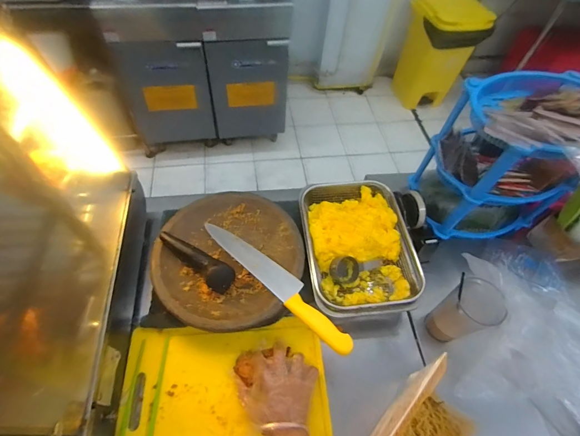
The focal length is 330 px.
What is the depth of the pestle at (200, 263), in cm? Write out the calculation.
Edges: (159, 237), (234, 279)
Actual size ≈ 16.6 cm
Size in pixels = √((234 - 159)² + (279 - 237)²) = 86 px
Depth = focal length × actual size / size in pixels = 330 × 16.6 / 86 = 63.7 cm
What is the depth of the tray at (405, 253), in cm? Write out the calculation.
Edges: (362, 181), (362, 317)
Actual size ≈ 29.1 cm
Size in pixels = 317 - 181 = 136 px
Depth = focal length × actual size / size in pixels = 330 × 29.1 / 136 = 70.6 cm
